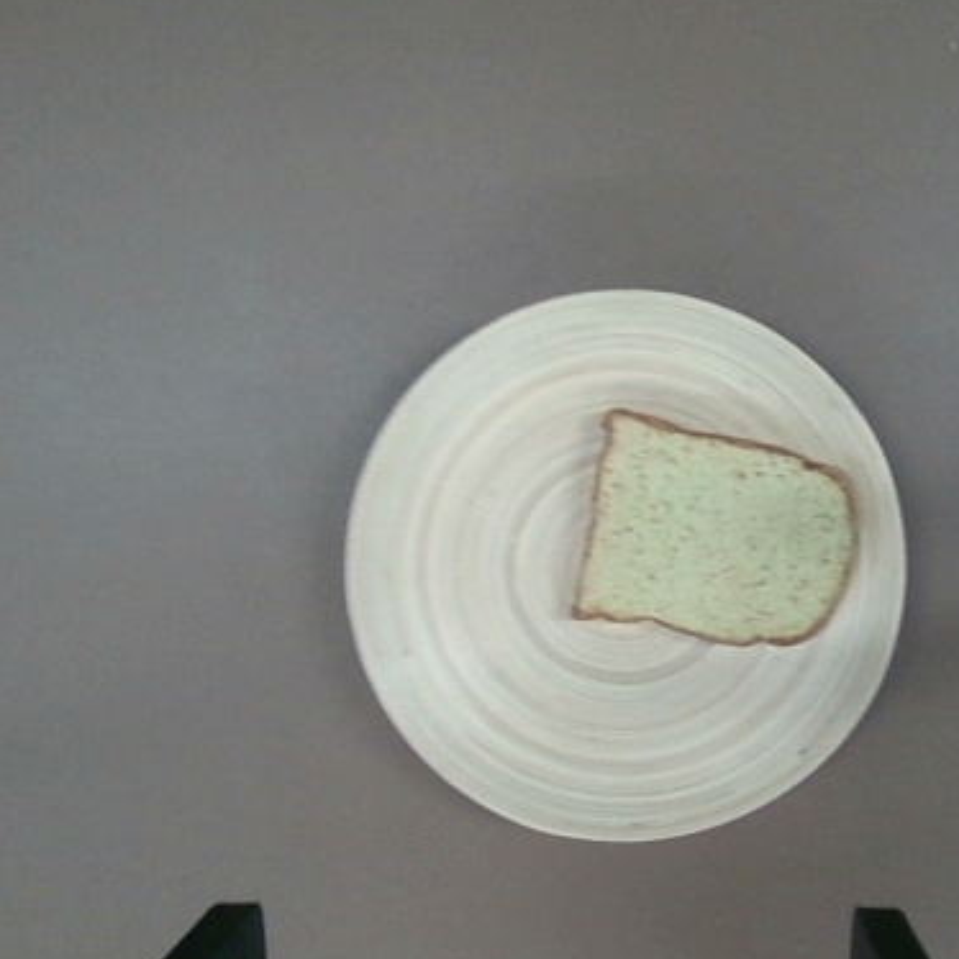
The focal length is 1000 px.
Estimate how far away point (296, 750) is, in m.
0.586
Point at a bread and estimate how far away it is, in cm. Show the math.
Position in the image: (724, 539)
Edge pixels: (592, 512), (852, 558)
Size in the image = √((852 − 592)² + (558 − 512)²) = 264 px
Physical size ≈ 14.3 cm
Distance from the camera = focal length × physical size / size in the image = 1000 × 14.3 / 264 = 54.2 cm
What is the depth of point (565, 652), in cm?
57.2
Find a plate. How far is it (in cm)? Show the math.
Position in the image: (593, 732)
Edge pixels: (347, 565), (903, 565)
Size in the image = 903 − 347 = 556 px
Physical size ≈ 30.6 cm
Distance from the camera = focal length × physical size / size in the image = 1000 × 30.6 / 556 = 55.0 cm
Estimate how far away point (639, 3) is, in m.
0.532
